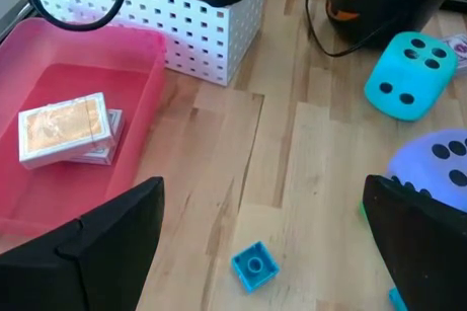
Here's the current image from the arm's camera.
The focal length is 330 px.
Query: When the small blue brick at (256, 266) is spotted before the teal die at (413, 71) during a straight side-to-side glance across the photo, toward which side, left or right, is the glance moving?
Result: right
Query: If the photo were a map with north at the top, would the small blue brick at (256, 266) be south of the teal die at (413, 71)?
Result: yes
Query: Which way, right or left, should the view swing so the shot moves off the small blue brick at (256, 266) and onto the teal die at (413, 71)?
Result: right
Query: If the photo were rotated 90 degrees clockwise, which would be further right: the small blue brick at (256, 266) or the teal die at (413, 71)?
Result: the teal die
